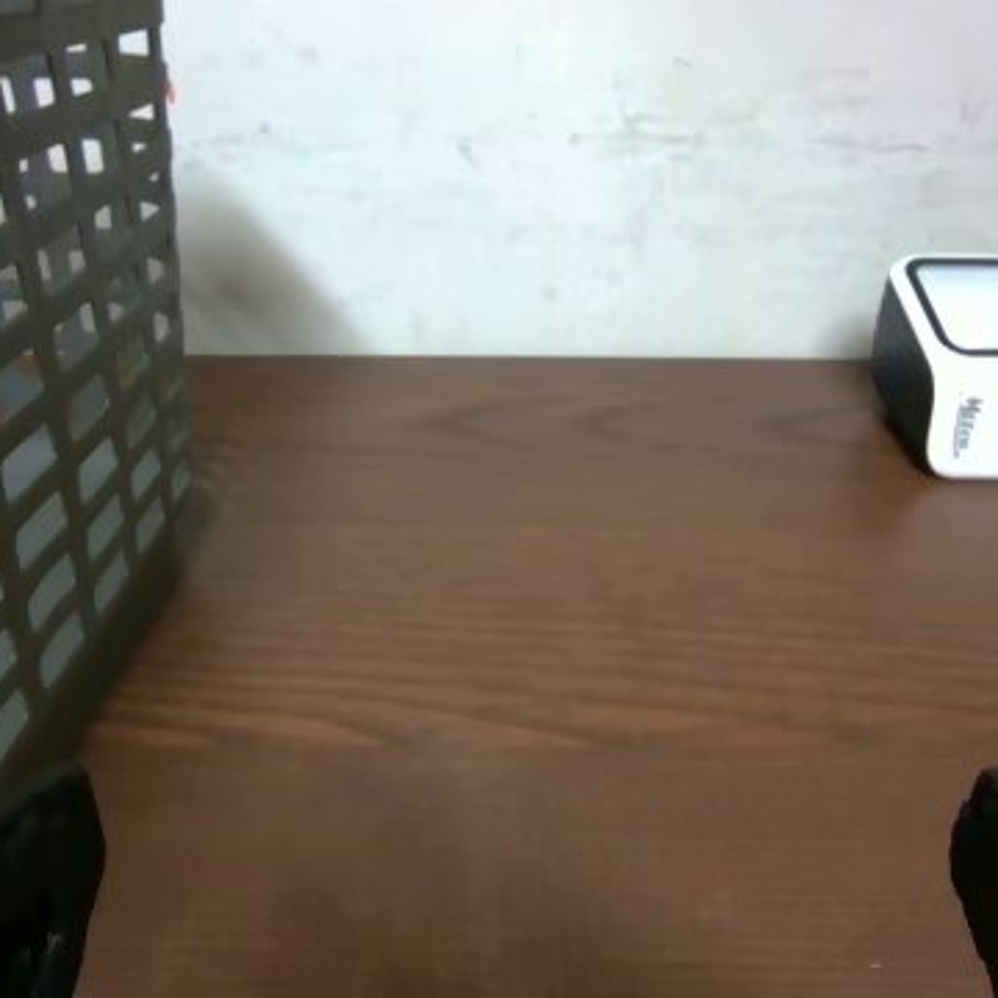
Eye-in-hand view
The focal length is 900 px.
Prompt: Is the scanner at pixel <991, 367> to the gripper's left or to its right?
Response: Right.

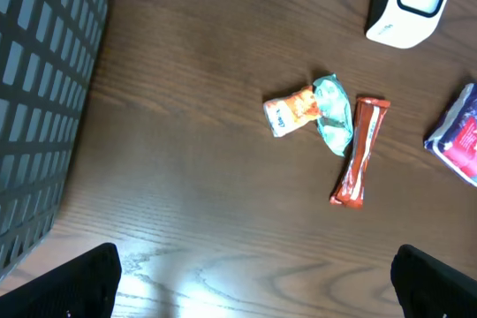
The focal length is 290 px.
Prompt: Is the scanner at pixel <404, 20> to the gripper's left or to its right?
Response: Right.

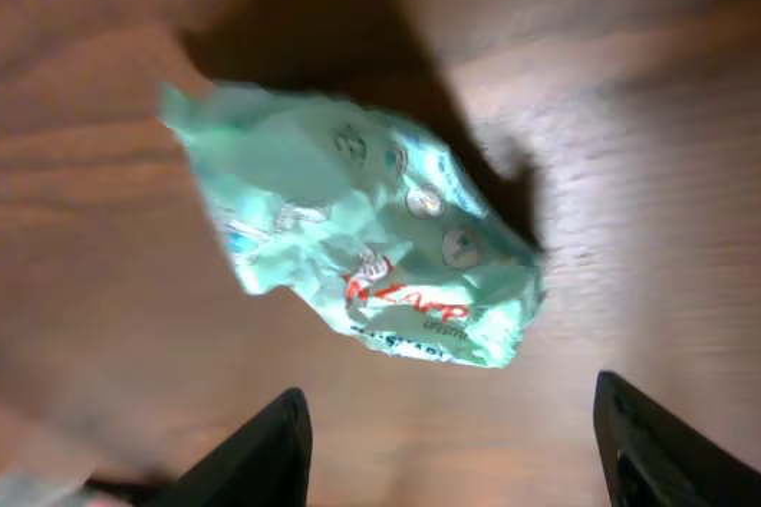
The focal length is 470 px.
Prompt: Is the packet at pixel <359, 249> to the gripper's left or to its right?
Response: Left.

